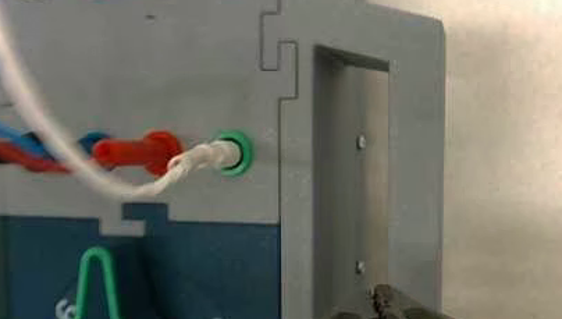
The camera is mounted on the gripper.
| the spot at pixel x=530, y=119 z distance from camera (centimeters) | 23.6 |
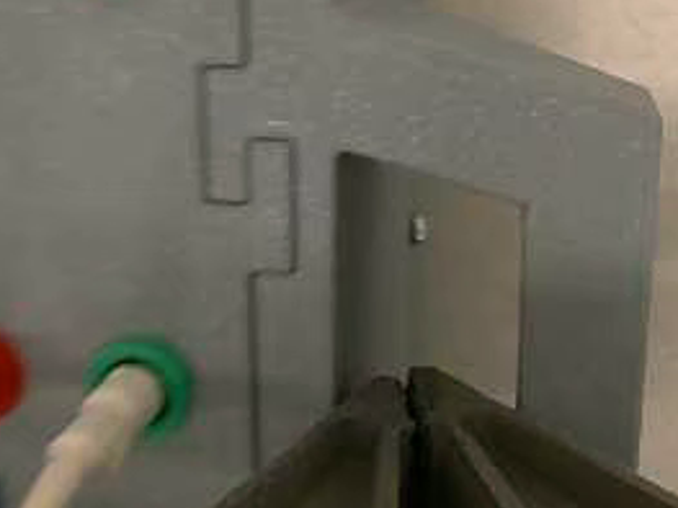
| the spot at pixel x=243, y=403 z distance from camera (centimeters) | 14.1 |
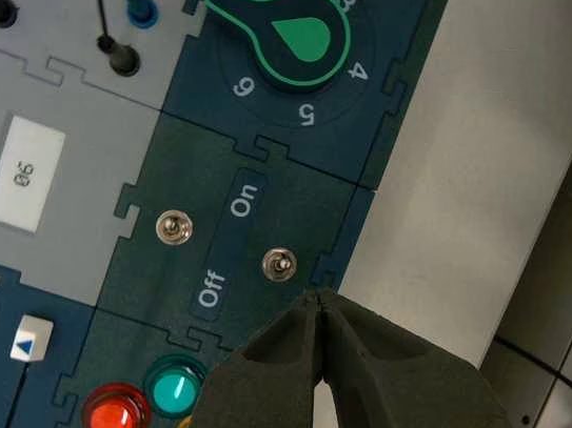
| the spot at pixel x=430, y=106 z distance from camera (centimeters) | 31.3 |
